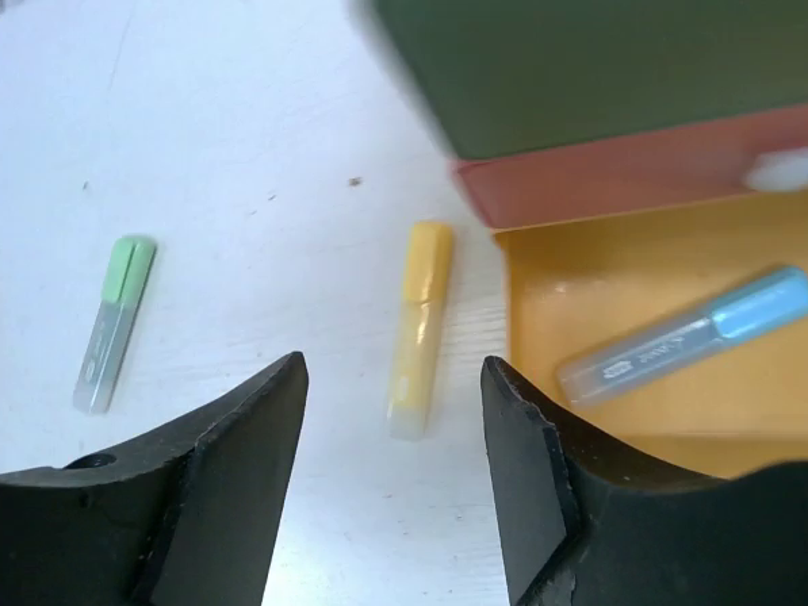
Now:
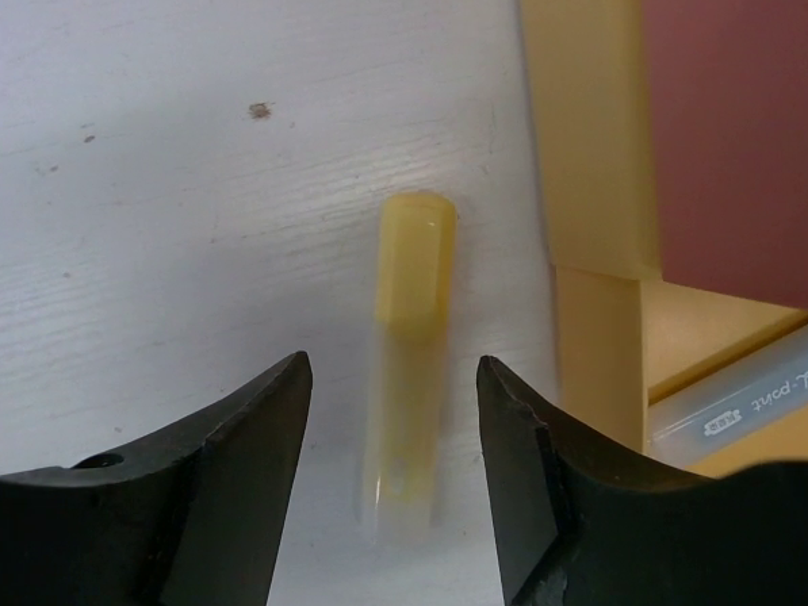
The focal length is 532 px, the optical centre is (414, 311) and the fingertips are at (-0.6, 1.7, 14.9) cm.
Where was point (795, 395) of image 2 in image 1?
[673, 354]
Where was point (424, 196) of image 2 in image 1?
[431, 224]
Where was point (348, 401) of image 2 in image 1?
[385, 347]
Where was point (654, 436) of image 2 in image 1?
[564, 377]
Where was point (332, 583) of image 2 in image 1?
[360, 460]
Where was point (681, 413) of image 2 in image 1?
[586, 364]
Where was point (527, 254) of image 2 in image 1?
[498, 261]
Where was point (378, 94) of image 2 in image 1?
[417, 171]
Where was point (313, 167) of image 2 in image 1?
[378, 210]
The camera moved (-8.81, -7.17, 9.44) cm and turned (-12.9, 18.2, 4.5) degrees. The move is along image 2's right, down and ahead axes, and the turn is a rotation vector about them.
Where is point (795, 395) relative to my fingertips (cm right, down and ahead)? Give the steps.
Same point in image 1: (673, 354)
Lens distortion: small
Without the rotation = (673, 354) rotated by (12.9, -18.2, -4.5) degrees = (485, 222)
Disparity in x = 485 − 795 = -310 px
Pixels from centre = 485 − 414 = 71 px
Depth = (focal length × move right − pixels from centre × move ahead) ÷ disparity = (532 × (-8.81) − 71 × 9.44) ÷ (-310) = (-4686.92 − 670.24) ÷ (-310) = -5357.16 ÷ (-310) = 17.3 cm
Right of the camera ≈ 12.6 cm
Down from the camera ≈ 2.8 cm
Offset = (right, down, depth) − fingertips = (12.6, 2.8, 17.3) − (-0.6, 1.7, 14.9) = (13.2, 1.1, 2.4) cm
If I closed now, would that point be between the fingertips? no
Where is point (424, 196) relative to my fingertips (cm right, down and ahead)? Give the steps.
Same point in image 1: (431, 224)
Lens distortion: small
Without the rotation = (431, 224) rotated by (12.9, -18.2, -4.5) degrees = (239, 92)
Disparity in x = 239 − 424 = -185 px
Pixels from centre = 239 − 414 = -175 px
Depth = (focal length × move right − pixels from centre × move ahead) ÷ disparity = (532 × (-8.81) − (-175) × 9.44) ÷ (-185) = (-4686.92 − (-1652)) ÷ (-185) = -3034.92 ÷ (-185) = 16.4 cm
Right of the camera = (x − centre x) × depth ÷ focal length = (424 − 414) × 16.4 ÷ 532 = 0.3 cm
Down from the camera = (y − centre y) × depth ÷ focal length = (196 − 311) × 16.4 ÷ 532 = -3.5 cm
Offset = (right, down, depth) − fingertips = (0.3, -3.5, 16.4) − (-0.6, 1.7, 14.9) = (0.9, -5.2, 1.5) cm
If I closed now, would that point be between the fingertips? no
